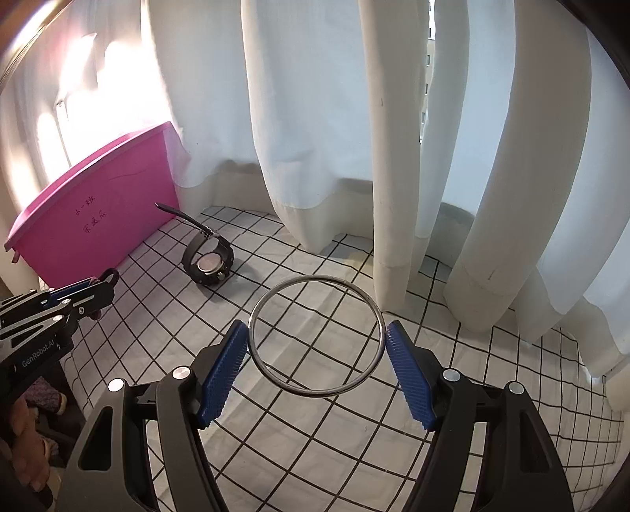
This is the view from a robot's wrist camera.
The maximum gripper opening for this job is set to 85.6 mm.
Query: Who's farther from the camera here, the spot at pixel (361,188) or the spot at pixel (287,346)? Use a full sentence.
Result: In this photo, of the spot at pixel (361,188) and the spot at pixel (287,346), the more distant one is the spot at pixel (361,188).
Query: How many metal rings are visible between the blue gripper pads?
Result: One ring
Query: Tell me the distance between the camera and the watch seen at (208,261). Use a full sentence.
Result: From the viewpoint of this photo, the watch seen at (208,261) is 29.6cm away.
Query: From the camera, how far is the spot at pixel (291,162)? Use a full sentence.
Result: The z-distance from the camera to the spot at pixel (291,162) is 24.8cm.
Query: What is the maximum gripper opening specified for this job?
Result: 85.6 mm
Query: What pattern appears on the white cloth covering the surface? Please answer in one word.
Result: Grid
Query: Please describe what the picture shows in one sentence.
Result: A gripper with blue pads is positioned around a metal ring above a white cloth with black lines, with a watch, a pink tub and white curtains beyond it.
